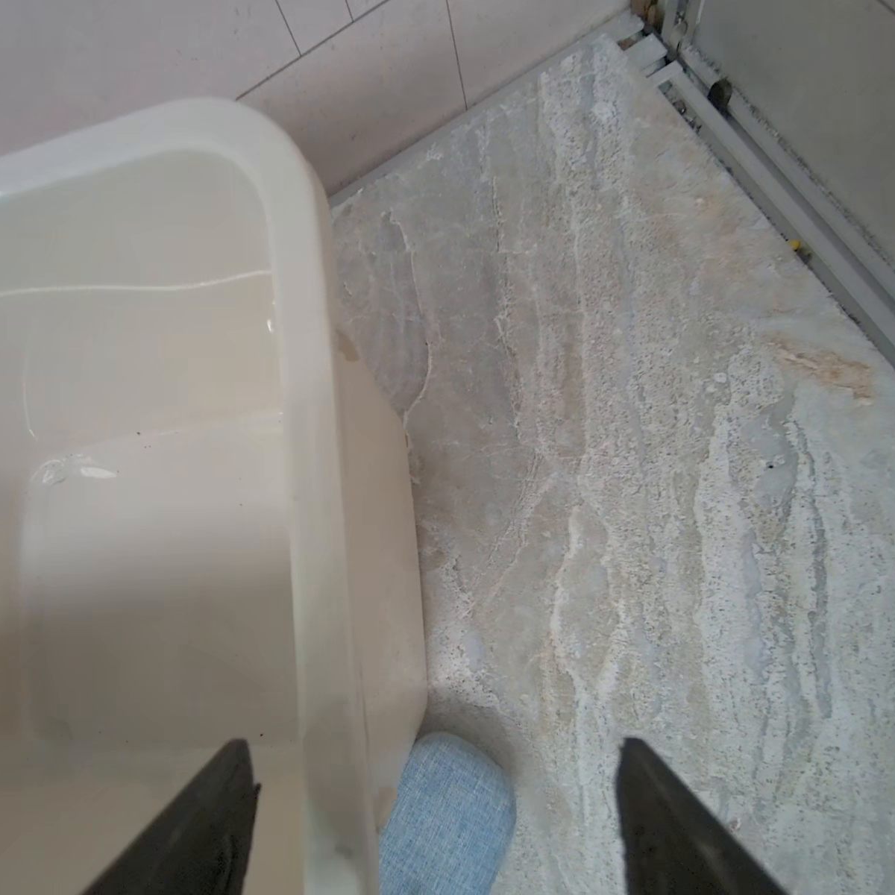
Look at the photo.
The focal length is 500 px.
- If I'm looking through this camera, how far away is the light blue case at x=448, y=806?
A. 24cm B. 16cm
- A
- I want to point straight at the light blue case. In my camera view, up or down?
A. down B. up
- A
